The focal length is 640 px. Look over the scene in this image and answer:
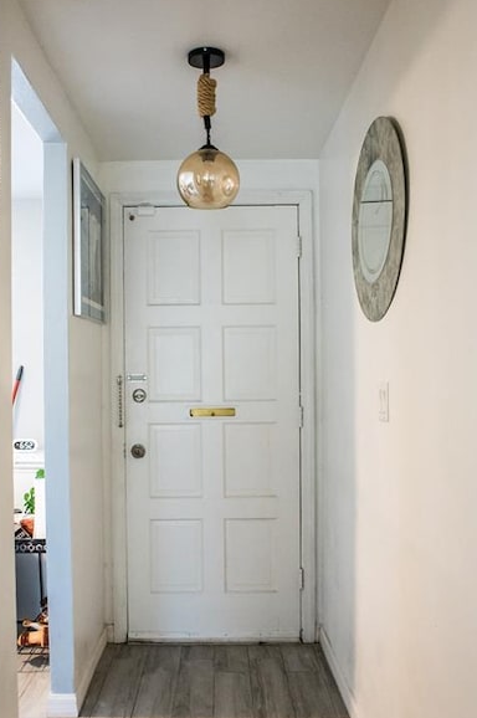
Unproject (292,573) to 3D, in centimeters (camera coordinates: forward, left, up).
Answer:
(298, -26, -102)

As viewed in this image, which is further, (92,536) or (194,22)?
(92,536)

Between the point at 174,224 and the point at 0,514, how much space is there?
1869mm

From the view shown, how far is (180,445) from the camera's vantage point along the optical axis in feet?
9.90

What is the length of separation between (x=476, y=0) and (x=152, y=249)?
202 cm

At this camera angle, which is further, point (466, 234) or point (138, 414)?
point (138, 414)

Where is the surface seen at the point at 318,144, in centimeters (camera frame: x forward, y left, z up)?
(289, -35, 93)

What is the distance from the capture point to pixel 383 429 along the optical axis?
188 cm

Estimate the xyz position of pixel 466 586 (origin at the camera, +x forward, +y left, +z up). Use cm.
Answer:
(121, -44, -44)

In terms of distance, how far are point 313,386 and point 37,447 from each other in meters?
1.58

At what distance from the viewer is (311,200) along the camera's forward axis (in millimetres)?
3080

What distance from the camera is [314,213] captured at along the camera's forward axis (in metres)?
3.08

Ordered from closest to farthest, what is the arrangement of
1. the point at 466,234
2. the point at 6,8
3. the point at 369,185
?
the point at 466,234 → the point at 6,8 → the point at 369,185

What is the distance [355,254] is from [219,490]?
1344 mm

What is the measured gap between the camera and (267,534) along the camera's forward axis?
9.81ft

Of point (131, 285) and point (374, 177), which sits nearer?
point (374, 177)

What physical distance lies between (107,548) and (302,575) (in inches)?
36.6

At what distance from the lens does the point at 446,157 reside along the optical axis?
1382mm

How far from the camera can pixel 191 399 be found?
119 inches

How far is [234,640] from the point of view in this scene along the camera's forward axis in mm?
2926

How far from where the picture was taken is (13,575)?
1599 millimetres

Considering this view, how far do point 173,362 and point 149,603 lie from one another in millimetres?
1144

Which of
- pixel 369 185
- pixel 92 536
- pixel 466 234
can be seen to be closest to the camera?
pixel 466 234
